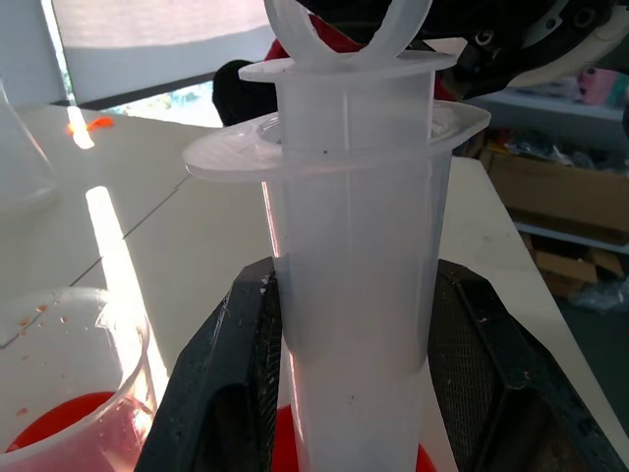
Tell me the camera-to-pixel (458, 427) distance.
That's 7.2 cm.
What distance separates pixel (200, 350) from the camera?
6.6 cm or so.
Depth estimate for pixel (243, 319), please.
Approximately 7.0 cm.
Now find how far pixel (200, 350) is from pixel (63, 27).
Around 113.1 cm, point to point.
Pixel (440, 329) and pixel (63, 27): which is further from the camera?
pixel (63, 27)
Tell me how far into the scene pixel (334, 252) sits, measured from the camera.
Roughly 7.7 cm from the viewpoint.
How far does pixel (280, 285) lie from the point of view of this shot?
Around 8.8 cm.
